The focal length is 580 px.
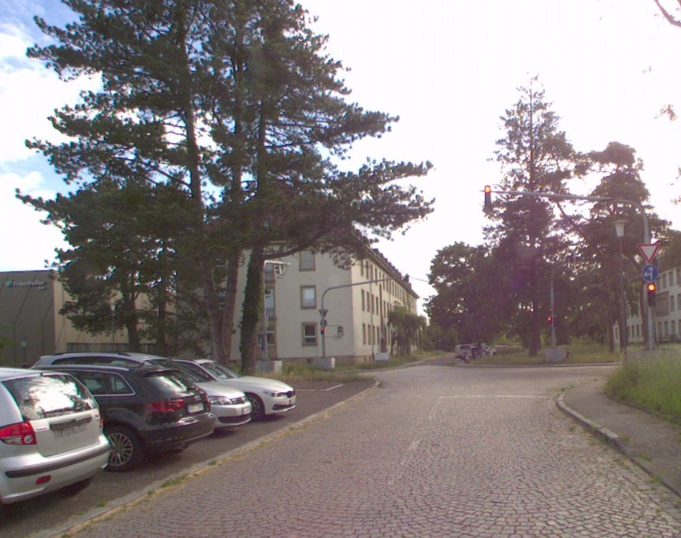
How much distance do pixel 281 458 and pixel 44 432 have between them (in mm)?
3423

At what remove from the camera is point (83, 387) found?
284 inches

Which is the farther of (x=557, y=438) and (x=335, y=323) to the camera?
(x=335, y=323)

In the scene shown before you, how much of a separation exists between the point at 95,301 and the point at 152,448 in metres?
46.7

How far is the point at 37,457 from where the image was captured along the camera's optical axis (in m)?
6.10

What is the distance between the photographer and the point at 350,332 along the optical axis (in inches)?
2169

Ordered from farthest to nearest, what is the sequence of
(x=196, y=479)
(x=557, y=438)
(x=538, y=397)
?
(x=538, y=397) → (x=557, y=438) → (x=196, y=479)

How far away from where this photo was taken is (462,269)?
203 ft

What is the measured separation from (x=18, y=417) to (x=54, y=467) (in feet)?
1.91

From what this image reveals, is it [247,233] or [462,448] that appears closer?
[462,448]

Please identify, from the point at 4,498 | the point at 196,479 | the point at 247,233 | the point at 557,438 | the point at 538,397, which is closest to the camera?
the point at 4,498

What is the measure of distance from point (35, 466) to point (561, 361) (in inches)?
1510

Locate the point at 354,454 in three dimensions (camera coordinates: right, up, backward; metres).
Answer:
(0.24, -2.67, -8.36)

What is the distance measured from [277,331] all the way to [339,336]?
12005 millimetres

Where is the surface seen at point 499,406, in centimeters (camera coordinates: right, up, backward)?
(396, -336, -1371)

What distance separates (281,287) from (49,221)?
32805mm

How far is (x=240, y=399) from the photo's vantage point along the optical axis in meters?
11.8

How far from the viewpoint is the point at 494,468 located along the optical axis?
21.9 feet

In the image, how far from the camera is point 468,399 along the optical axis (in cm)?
1576

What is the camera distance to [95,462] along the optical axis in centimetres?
672

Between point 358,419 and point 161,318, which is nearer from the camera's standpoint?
point 358,419

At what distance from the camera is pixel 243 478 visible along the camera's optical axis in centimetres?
747

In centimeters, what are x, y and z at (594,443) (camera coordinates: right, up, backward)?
(390, -262, -810)
